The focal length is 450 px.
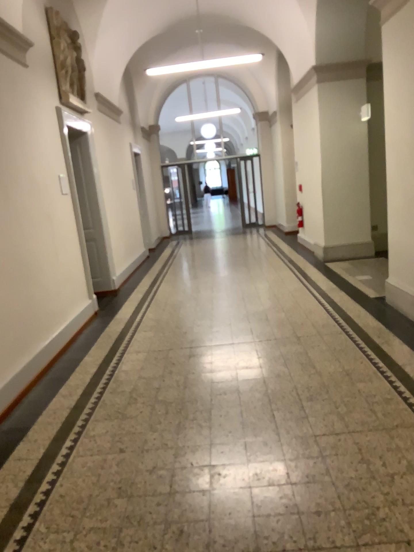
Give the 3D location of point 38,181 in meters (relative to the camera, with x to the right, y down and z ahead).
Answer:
(-1.66, -0.91, 4.43)

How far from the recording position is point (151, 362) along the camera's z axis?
3926mm

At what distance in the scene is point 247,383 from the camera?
132 inches

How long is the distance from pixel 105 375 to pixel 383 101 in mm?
3672

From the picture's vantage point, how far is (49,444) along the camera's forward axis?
277cm

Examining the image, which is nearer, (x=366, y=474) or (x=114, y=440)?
(x=366, y=474)

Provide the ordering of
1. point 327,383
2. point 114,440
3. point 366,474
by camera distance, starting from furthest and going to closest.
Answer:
point 327,383, point 114,440, point 366,474

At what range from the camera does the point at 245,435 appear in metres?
2.67

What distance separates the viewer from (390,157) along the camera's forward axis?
14.4 ft

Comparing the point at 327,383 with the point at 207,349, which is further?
the point at 207,349

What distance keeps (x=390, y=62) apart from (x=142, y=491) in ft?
13.4

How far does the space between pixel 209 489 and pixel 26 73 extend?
3950 mm

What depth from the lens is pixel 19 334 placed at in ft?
12.1

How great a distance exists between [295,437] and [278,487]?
438mm

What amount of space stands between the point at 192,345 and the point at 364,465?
2.18 meters

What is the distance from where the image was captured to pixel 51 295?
14.5ft

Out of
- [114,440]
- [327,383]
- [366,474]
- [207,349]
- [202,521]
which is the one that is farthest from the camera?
[207,349]

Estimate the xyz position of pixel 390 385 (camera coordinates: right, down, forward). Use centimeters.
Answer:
(124, 76, 308)

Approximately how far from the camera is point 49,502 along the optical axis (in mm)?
2260

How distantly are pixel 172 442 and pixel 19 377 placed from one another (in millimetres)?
1529

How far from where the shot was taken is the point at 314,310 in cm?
486

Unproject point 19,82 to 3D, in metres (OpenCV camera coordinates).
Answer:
(-1.70, -1.74, 4.09)
